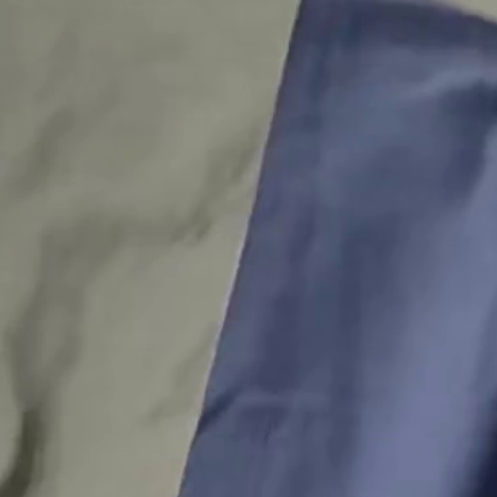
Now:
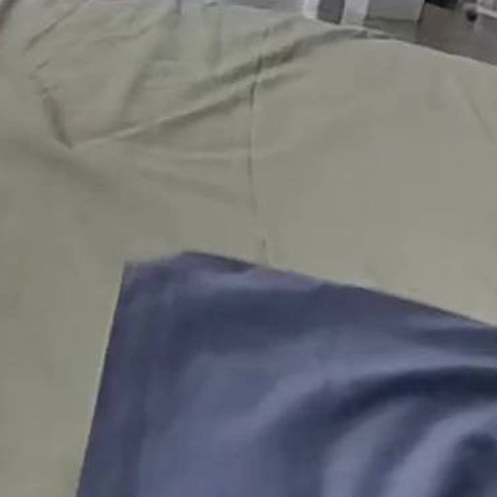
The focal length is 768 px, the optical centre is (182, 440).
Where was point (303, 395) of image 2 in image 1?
[466, 81]
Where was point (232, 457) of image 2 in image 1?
[408, 112]
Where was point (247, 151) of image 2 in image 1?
out of view
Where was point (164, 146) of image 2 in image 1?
out of view
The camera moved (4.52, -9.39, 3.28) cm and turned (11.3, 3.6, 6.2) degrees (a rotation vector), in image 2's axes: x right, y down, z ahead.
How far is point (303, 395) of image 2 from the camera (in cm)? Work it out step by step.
In image 1: (466, 81)
Lens distortion: too large to triangulate
Estimated depth: about 32.8 cm
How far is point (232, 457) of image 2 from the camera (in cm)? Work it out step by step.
In image 1: (408, 112)
Lens distortion: too large to triangulate
Estimated depth: about 29.8 cm
